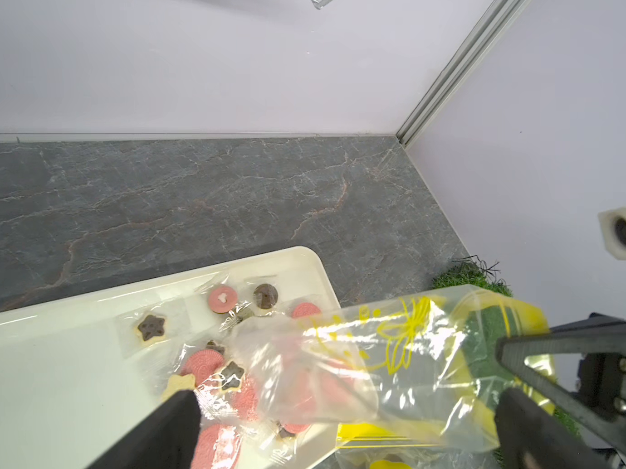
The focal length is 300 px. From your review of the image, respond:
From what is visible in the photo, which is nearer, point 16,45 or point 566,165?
point 16,45

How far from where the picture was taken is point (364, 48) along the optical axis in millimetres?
498

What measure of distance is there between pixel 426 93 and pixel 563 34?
0.815 ft

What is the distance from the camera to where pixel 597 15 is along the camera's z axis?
42.7cm

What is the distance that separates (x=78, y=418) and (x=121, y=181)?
9.64 inches

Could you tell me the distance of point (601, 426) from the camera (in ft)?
0.467

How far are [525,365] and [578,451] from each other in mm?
122

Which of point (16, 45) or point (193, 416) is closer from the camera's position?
point (193, 416)

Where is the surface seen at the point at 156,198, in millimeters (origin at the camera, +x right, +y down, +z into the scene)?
(-196, -43, 408)

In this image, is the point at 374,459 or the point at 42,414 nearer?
the point at 42,414

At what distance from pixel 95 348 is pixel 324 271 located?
252mm

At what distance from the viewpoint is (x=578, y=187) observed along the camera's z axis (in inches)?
18.99

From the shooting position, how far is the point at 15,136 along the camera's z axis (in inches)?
15.04

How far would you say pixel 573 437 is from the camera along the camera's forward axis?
0.219ft

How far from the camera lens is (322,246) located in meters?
0.469

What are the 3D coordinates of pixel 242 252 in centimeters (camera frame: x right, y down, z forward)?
(-9.1, 2.3, 41.5)

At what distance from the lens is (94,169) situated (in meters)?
0.397

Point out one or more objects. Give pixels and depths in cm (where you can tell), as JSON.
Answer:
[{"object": "smooth tray", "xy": [20, 367], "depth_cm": 28.0}, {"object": "ziploc bag", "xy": [373, 367]}]
